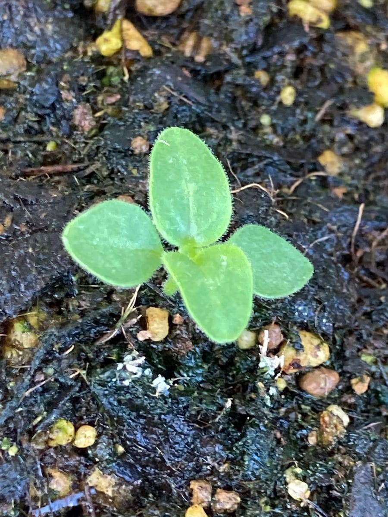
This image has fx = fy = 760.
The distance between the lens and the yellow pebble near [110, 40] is 6.5 centimetres.
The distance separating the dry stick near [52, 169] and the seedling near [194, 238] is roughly 1.4 centimetres.
